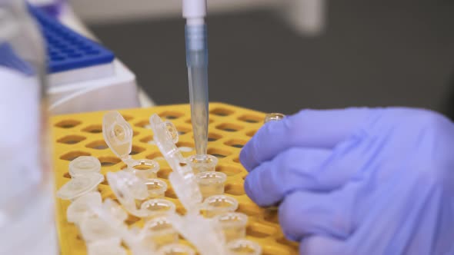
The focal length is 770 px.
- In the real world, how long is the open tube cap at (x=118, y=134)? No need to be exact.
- 0.02 m.
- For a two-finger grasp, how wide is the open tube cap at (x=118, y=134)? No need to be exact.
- 0.01 m.
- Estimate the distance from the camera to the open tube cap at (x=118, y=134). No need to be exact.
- 0.29 m.
